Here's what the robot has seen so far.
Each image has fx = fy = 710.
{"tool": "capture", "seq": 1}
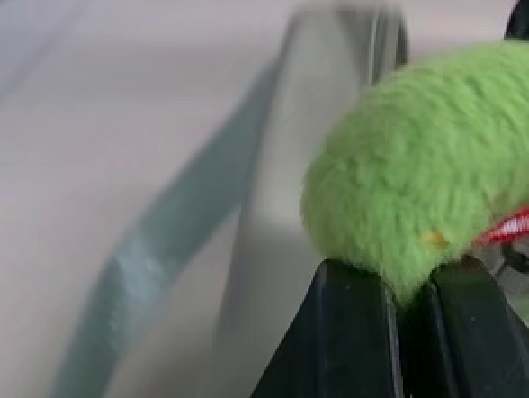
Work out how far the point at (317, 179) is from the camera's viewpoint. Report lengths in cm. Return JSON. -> {"value_cm": 8.9}
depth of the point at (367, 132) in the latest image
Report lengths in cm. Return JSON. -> {"value_cm": 8.8}
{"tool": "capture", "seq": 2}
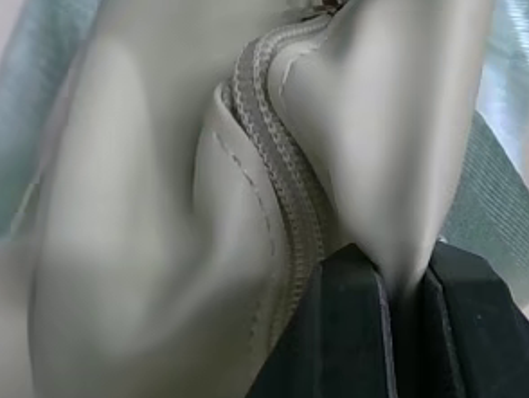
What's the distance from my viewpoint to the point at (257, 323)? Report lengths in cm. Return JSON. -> {"value_cm": 10.5}
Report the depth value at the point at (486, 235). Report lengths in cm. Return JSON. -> {"value_cm": 12.3}
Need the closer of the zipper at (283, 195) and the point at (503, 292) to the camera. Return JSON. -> {"value": "point at (503, 292)"}
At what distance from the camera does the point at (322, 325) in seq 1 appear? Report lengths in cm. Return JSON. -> {"value_cm": 7.1}
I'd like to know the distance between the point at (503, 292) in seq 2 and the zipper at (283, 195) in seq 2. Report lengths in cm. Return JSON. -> {"value_cm": 3.8}
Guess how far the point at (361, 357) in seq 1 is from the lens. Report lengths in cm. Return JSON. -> {"value_cm": 6.7}
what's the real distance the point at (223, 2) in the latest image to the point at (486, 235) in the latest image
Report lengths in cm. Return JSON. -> {"value_cm": 6.2}
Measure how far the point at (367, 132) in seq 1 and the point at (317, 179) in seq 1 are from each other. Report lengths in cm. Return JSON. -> {"value_cm": 0.9}
